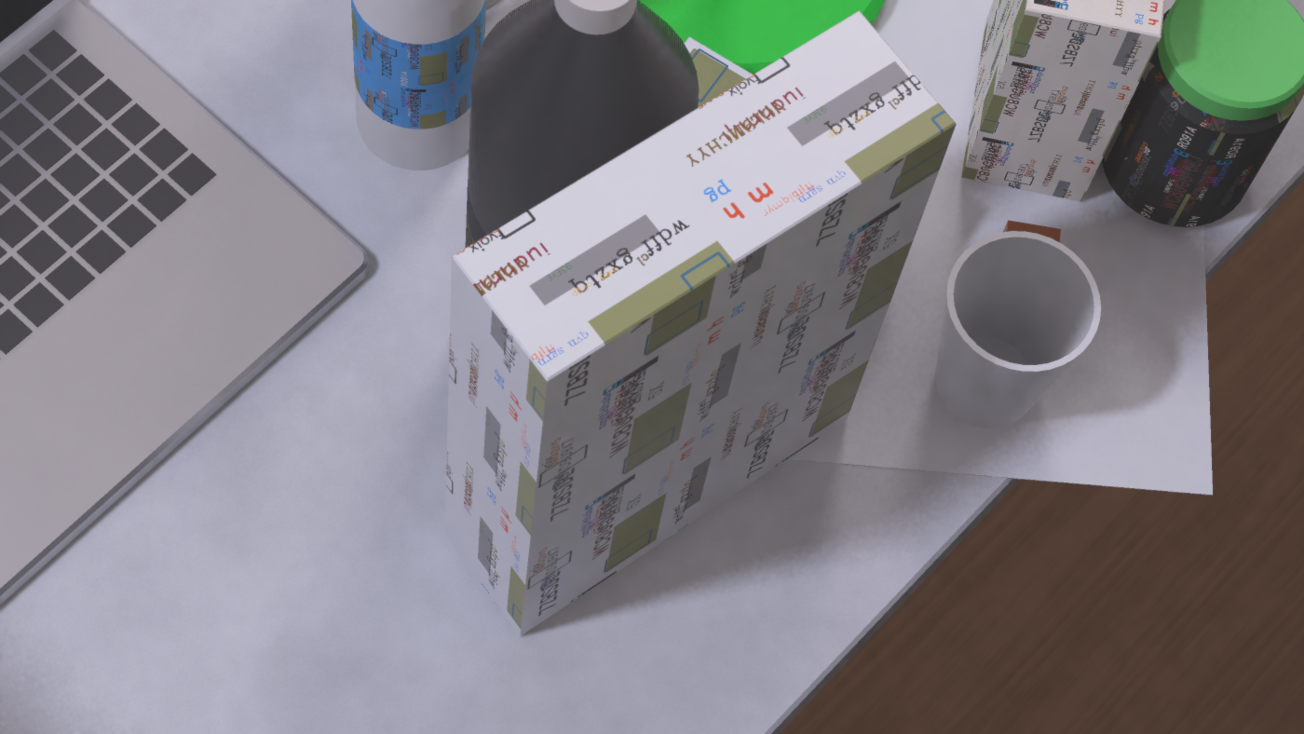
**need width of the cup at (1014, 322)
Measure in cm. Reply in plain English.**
I'd say 6.6 cm.

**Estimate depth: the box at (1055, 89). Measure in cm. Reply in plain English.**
Looks like 119.6 cm.

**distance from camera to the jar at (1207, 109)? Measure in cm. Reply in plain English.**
The jar at (1207, 109) sits about 118.4 cm away.

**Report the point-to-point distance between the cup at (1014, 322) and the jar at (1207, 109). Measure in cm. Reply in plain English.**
approx 13.2 cm

